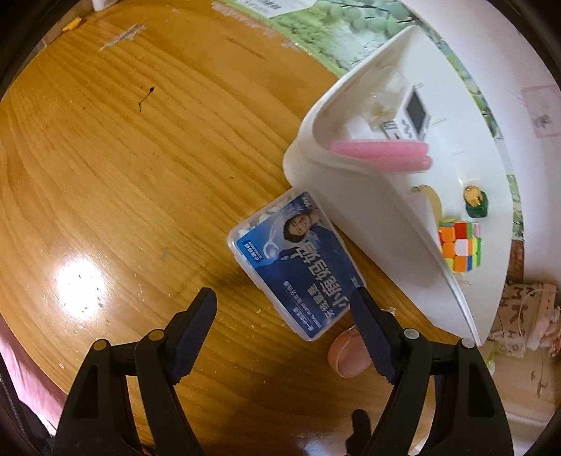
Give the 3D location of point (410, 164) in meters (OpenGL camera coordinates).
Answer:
(0.095, 0.051, -0.132)

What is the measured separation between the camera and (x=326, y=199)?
135 mm

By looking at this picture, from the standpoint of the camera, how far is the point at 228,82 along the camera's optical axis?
0.470 ft

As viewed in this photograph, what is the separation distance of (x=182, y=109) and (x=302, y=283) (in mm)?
153

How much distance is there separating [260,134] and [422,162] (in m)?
0.13

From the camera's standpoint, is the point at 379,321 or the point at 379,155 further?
the point at 379,155

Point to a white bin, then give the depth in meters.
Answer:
[354, 196], 0.106 meters

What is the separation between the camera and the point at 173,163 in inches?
5.21

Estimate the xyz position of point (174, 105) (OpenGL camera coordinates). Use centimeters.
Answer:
(-8.3, 10.0, -13.0)

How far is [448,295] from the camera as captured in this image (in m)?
0.12

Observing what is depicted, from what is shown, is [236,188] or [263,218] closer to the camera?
[263,218]

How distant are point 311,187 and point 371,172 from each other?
2.19 inches

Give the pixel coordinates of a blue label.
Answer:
[294, 263]

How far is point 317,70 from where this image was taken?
6.72 inches

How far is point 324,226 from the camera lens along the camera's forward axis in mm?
130

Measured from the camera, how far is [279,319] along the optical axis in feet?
0.52

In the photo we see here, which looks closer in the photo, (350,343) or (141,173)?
(141,173)

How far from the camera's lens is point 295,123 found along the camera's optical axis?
16.2 centimetres

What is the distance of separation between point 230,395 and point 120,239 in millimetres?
153
